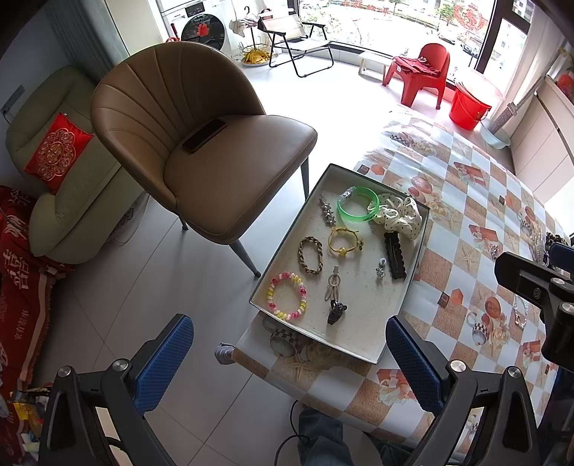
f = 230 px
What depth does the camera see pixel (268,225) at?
106.6 cm
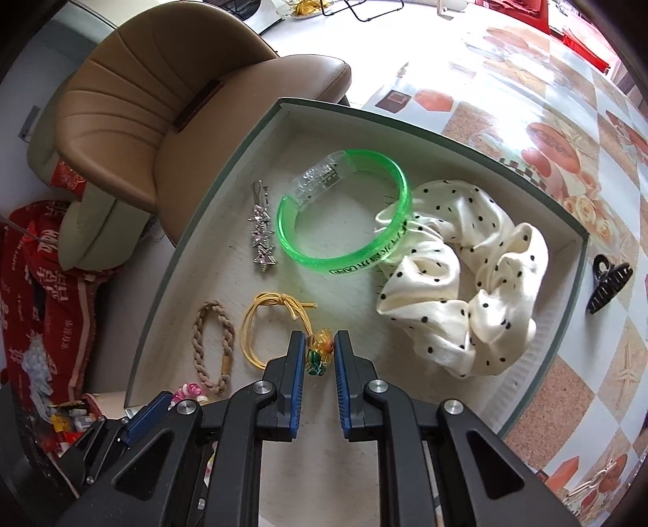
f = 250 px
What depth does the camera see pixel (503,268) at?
8.1 cm
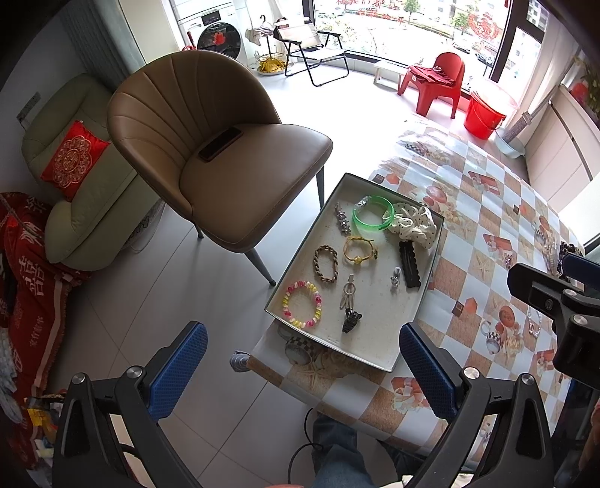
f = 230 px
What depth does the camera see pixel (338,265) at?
38.0 cm
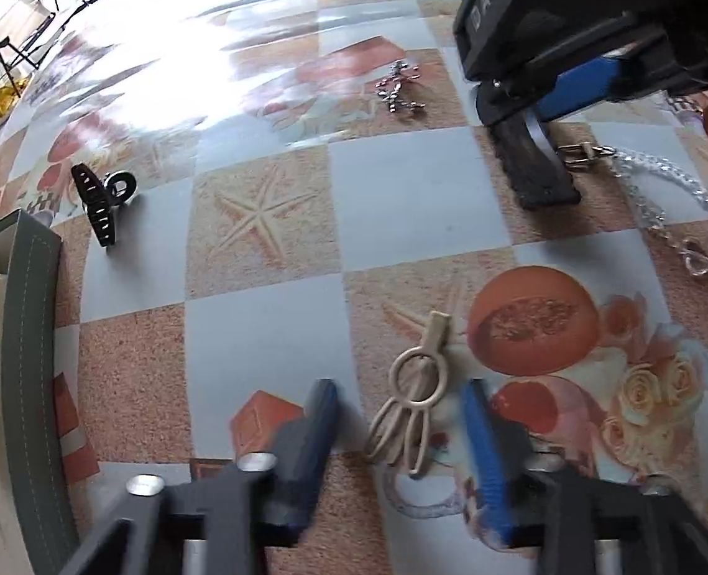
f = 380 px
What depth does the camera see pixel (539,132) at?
14.1 cm
